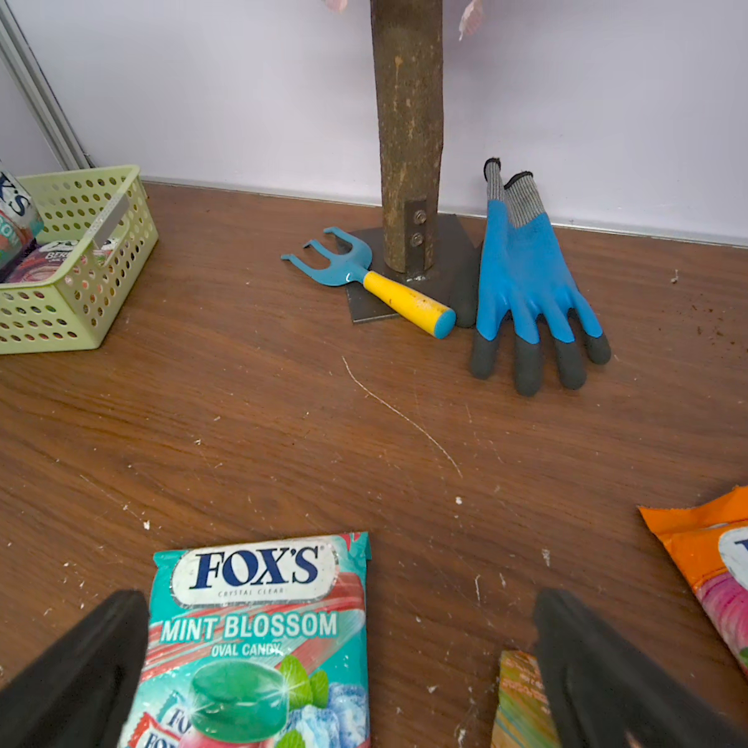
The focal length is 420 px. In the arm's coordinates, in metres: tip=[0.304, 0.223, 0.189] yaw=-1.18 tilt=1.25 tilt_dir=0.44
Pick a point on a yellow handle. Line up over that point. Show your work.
Yellow handle: at (426, 313)
Spot straight below the gripper: (369, 725)
Offset right in the image ≈ 0.068 m
Offset up in the image ≈ 0.260 m
Image right, in the arm's axes = (cos(yaw), sin(yaw)) = (cos(-1.18), sin(-1.18)) = (0.381, -0.925)
Image up, in the arm's axes = (-sin(yaw), cos(yaw)) = (0.925, 0.381)
Move = offset right × image right + offset up × image up = 0.068 × (0.381, -0.925) + 0.260 × (0.925, 0.381) = (0.266, 0.036) m
New position = tip + move = (0.304, 0.223) + (0.266, 0.036) = (0.570, 0.259) m
Length of the move = √(0.266² + 0.036²) = 0.268 m
Lined up before moving (within 0.02 m)? 0.268 ≥ 0.02, so no
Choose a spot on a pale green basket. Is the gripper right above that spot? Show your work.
Pale green basket: at (60, 313)
Spot straight below the gripper: (369, 725)
Offset right in the image ≈ -0.266 m
Offset up in the image ≈ 0.283 m
Image right, in the arm's axes = (cos(yaw), sin(yaw)) = (cos(-1.18), sin(-1.18)) = (0.381, -0.925)
Image up, in the arm's axes = (-sin(yaw), cos(yaw)) = (0.925, 0.381)
Move = offset right × image right + offset up × image up = -0.266 × (0.381, -0.925) + 0.283 × (0.925, 0.381) = (0.160, 0.354) m
New position = tip + move = (0.304, 0.223) + (0.160, 0.354) = (0.464, 0.577) m
Length of the move = √(0.160² + 0.354²) = 0.388 m
Lined up (within 0.02 m)? 0.388 ≥ 0.02, so no
